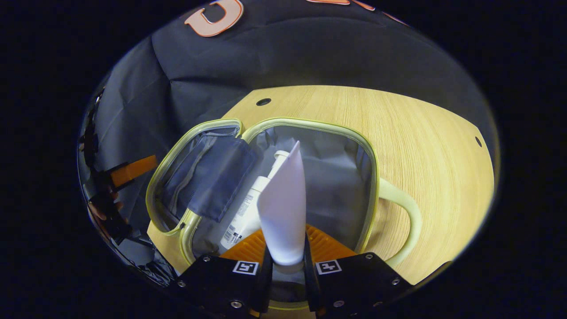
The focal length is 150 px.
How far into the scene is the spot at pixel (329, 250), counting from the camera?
8.5 cm

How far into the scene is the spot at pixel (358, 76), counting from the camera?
31.2 cm

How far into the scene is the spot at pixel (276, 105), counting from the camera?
40.1 cm

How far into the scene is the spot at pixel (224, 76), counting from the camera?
44.4 cm

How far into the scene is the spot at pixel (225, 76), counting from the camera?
44.3 cm

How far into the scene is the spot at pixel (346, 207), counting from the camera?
18.4 cm

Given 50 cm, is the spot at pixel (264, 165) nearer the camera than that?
yep

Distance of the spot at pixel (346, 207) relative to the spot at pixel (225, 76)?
63.1 cm

